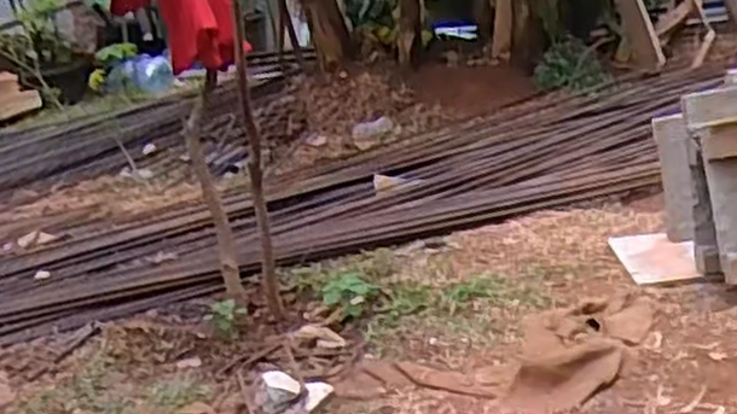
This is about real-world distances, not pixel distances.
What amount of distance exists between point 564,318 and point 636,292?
0.239 m

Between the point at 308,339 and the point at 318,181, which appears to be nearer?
the point at 308,339

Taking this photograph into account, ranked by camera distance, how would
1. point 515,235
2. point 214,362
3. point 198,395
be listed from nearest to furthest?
1. point 198,395
2. point 214,362
3. point 515,235

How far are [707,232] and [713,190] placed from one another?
0.203 m

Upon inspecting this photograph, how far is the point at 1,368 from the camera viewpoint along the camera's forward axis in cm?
167.2

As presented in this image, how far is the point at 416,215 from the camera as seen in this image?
226.6 cm

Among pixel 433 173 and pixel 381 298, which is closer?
pixel 381 298

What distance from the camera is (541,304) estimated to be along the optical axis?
1.691 metres

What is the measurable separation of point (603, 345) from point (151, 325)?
0.929 meters

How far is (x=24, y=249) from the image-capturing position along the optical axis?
2.305 m

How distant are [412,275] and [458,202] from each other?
468 mm

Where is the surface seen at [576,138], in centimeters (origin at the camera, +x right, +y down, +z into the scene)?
(63.0, -20.8, 263.2)

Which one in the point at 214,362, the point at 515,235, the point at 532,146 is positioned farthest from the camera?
the point at 532,146

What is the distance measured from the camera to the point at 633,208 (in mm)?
2225

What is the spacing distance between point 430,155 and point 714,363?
138.9 cm

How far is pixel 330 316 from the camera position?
1.731 meters

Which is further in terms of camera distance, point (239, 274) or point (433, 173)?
point (433, 173)

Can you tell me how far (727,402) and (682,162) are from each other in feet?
2.029

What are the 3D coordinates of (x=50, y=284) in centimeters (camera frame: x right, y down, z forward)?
(-73.3, 17.8, 200.2)

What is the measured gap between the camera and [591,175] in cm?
244.8

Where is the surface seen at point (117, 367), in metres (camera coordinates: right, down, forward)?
(-0.482, 0.310, 1.669)

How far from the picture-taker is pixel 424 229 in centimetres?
219.8

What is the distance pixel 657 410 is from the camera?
123.1 centimetres
